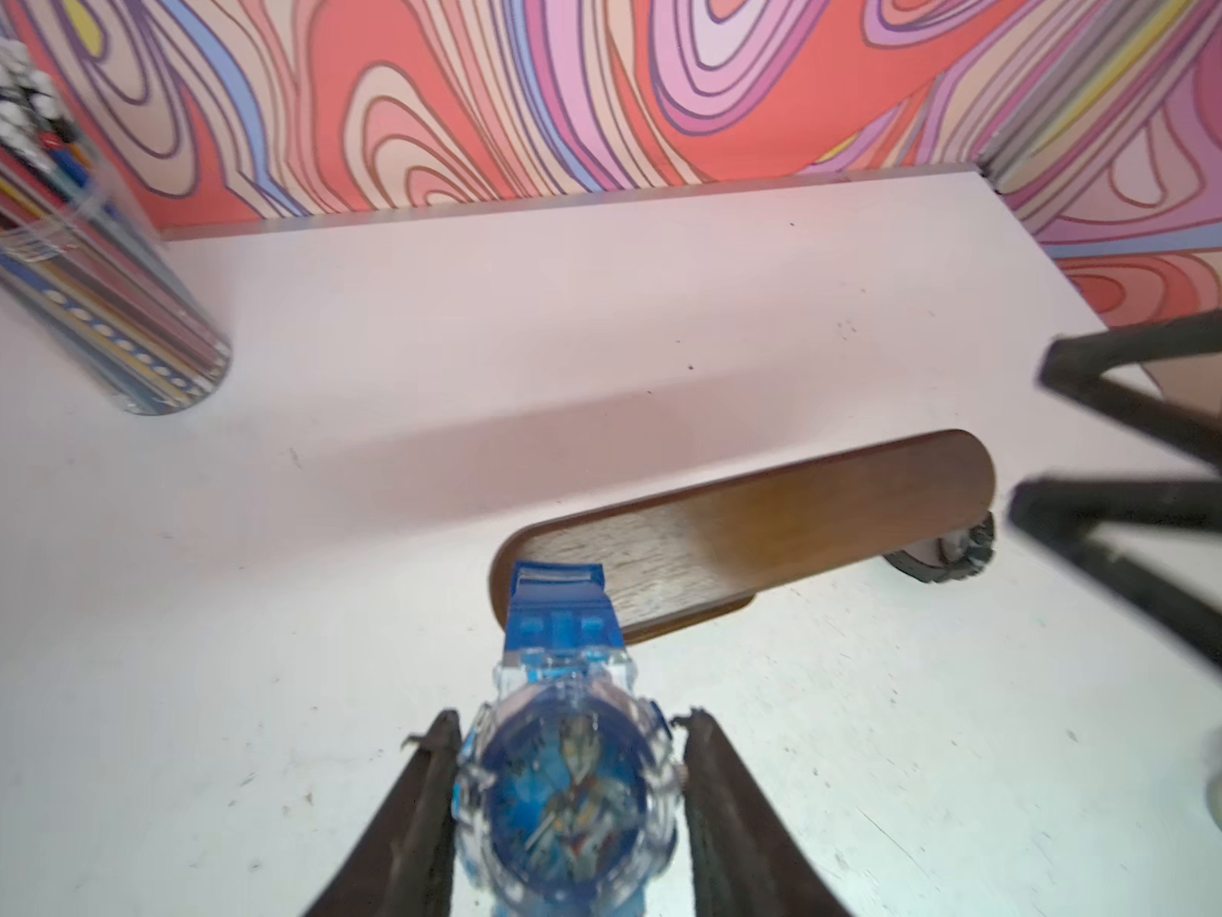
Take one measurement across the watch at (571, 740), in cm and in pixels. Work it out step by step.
Actual size ≈ 3.3 cm
Opposite edges: (466, 737), (673, 744)
Size in the image = √((673 − 466)² + (744 − 737)²) = 207 px
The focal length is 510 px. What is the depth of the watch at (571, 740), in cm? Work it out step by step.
Distance = focal length × actual size ÷ size in the image = 510 × 3.3 ÷ 207 = 8.1 cm
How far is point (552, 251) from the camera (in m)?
0.483
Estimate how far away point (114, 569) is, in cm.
31.5
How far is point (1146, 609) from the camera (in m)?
0.118
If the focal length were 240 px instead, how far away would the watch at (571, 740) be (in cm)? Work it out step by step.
Distance = focal length × actual size ÷ size in the image = 240 × 3.3 ÷ 207 = 3.8 cm
